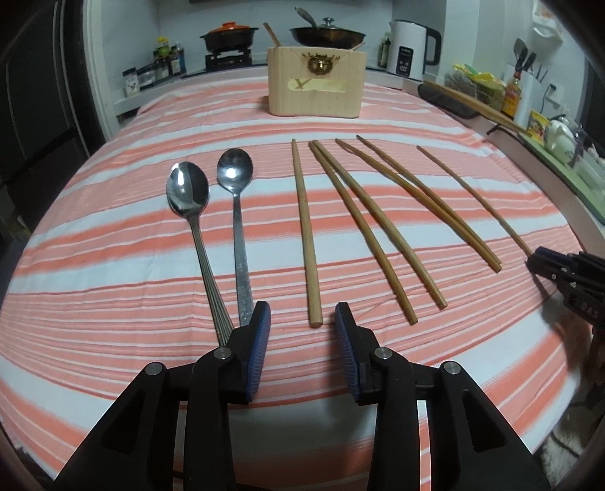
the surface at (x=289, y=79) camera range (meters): 0.296
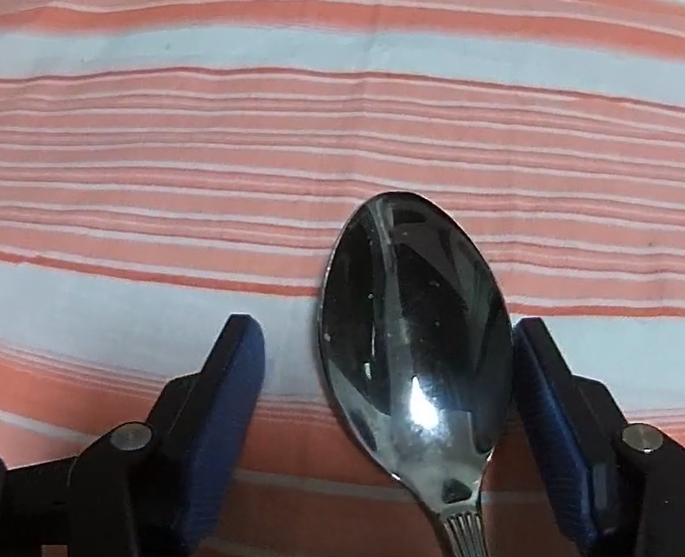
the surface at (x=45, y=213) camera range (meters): 0.148
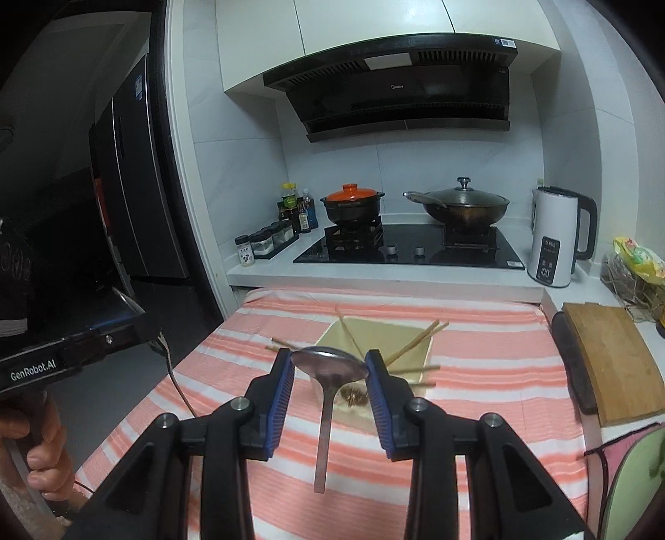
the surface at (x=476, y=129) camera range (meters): 0.792
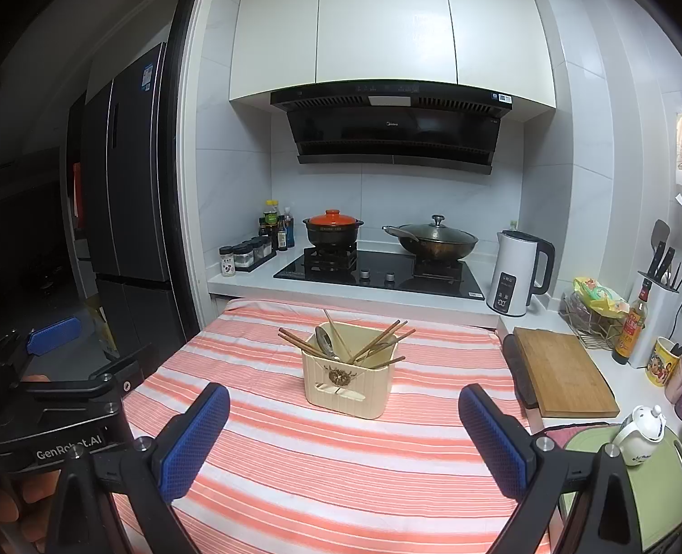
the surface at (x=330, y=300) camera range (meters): 0.861
